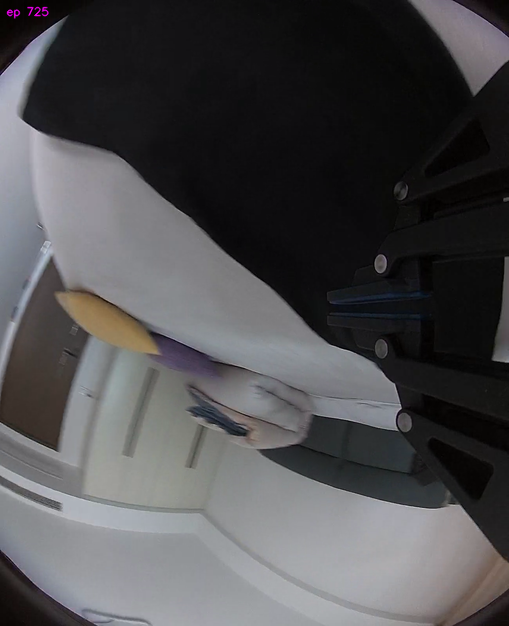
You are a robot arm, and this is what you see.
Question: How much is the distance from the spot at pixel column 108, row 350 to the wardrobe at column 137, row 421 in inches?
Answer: 32.0

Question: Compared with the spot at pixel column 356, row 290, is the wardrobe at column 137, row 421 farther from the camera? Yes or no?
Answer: yes

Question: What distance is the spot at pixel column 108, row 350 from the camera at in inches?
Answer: 84.7

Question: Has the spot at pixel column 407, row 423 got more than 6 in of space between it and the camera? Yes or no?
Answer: no

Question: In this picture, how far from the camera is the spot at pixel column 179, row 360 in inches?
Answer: 34.7

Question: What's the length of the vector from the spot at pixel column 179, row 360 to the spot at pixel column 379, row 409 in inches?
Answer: 39.1

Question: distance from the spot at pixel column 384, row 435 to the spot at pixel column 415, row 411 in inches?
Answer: 68.0

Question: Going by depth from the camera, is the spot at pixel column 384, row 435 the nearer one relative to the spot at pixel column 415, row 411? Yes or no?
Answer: no

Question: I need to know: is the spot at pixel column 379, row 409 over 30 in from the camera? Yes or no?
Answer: yes

